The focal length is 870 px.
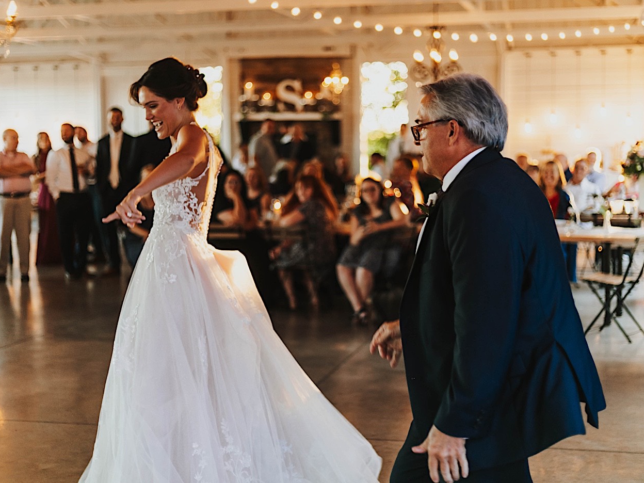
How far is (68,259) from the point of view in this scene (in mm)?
10364

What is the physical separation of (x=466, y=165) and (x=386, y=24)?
1336cm

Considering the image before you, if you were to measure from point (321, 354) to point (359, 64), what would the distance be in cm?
1301

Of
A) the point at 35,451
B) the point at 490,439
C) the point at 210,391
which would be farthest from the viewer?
the point at 35,451

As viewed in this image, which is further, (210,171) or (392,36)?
(392,36)

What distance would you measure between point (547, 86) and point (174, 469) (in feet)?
53.5

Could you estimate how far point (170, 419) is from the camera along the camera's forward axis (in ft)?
10.2

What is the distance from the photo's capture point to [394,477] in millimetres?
2090

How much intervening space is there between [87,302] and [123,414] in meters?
5.64

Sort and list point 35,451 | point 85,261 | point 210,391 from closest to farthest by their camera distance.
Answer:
point 210,391, point 35,451, point 85,261

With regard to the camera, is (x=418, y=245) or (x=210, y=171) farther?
(x=210, y=171)

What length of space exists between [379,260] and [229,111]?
12.3 m

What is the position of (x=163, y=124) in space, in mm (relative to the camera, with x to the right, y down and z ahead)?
(-610, -449, 3371)

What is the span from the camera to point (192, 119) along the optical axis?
3434 mm

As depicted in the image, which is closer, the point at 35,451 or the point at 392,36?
the point at 35,451

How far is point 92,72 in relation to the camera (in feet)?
66.2

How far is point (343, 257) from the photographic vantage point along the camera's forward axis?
7.47 m

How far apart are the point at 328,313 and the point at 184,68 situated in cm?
469

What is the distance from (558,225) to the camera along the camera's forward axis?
7.81m

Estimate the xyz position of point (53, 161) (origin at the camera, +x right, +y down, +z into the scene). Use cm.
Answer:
(-315, -94, 1028)

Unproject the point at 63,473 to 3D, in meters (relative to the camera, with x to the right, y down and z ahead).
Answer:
(-1.10, 0.99, 3.74)

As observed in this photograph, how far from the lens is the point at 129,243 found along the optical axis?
810 cm

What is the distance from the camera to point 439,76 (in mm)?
13495
